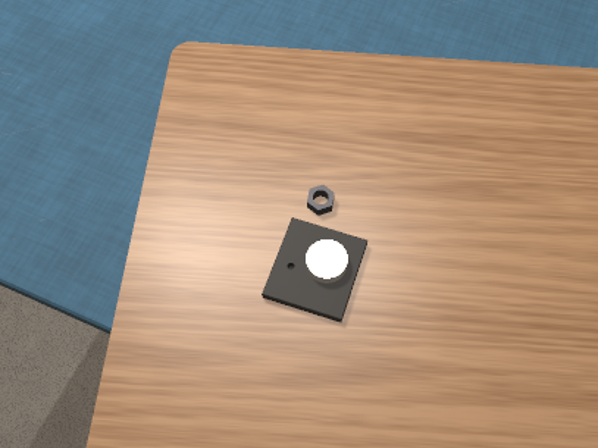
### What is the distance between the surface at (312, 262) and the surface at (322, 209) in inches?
approximately 1.9 inches

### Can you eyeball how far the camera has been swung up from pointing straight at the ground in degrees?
approximately 26°

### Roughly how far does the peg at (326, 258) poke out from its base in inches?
approximately 0.4 inches

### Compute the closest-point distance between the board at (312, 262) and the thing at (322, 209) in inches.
approximately 0.4 inches

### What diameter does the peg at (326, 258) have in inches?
approximately 1.2 inches

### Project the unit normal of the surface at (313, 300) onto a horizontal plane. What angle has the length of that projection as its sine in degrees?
approximately 1°

